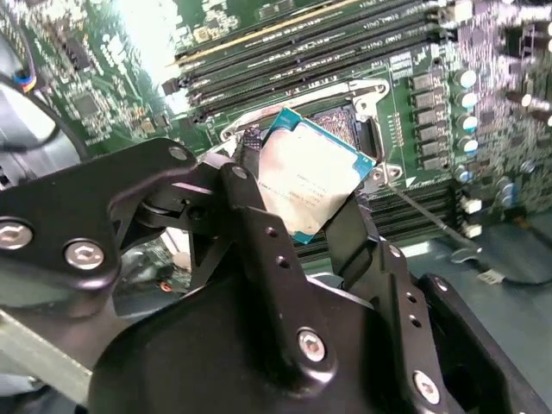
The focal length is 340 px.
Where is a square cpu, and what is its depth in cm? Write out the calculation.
Pixel: (310, 172)
Endpoints: (261, 151), (342, 204)
Size in pixels = √((342 - 261)² + (204 - 151)²) = 97 px
Physical size ≈ 4.2 cm
Distance = focal length × physical size / size in pixels = 340 × 4.2 / 97 = 14.7 cm
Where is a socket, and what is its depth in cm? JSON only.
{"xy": [345, 120], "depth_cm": 20.1}
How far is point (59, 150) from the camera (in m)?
0.234
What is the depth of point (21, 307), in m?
0.057
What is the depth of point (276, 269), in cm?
7.5
